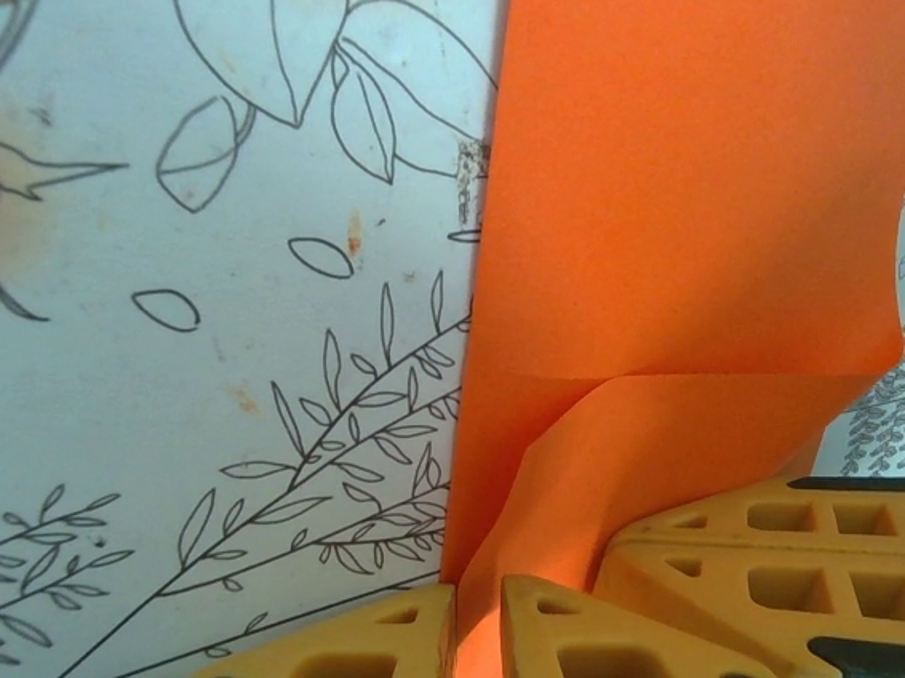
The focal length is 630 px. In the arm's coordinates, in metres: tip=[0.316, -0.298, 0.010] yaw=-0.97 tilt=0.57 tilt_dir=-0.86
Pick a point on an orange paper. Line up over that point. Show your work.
Orange paper: at (685, 298)
Spot straight below the gripper: (476, 608)
Error right in the image ≈ 0.037 m
Error up in the image ≈ 0.042 m
Image right, in the arm's axes = (cos(yaw), sin(yaw)) = (cos(-0.97), sin(-0.97)) = (0.565, -0.825)
Image up, in the arm's axes = (-sin(yaw), cos(yaw)) = (0.825, 0.565)
Move = error right × image right + error up × image up = 0.037 × (0.565, -0.825) + 0.042 × (0.825, 0.565) = (0.056, -0.007) m
Target = tip + move = (0.316, -0.298) + (0.056, -0.007) = (0.372, -0.305) m
Length of the move = √(0.056² + (-0.007)²) = 0.056 m
Lined up already (within 0.02 m)? 0.056 ≥ 0.02, so no
